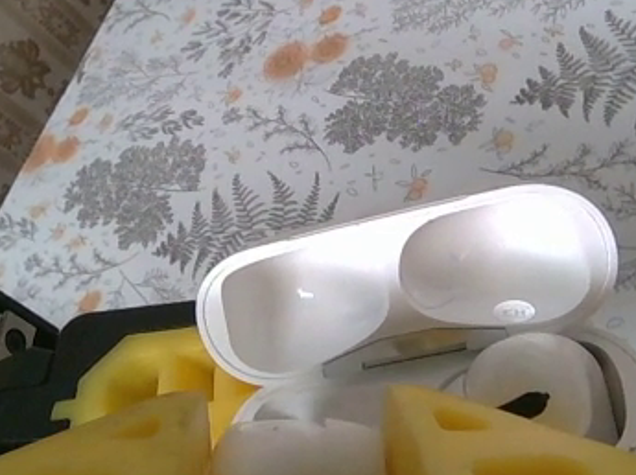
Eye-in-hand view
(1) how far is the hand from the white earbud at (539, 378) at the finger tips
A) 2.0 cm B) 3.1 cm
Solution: B)
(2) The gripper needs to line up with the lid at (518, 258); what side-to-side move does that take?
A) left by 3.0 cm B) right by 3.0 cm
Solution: B)
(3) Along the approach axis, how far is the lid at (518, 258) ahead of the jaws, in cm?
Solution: 1.2 cm
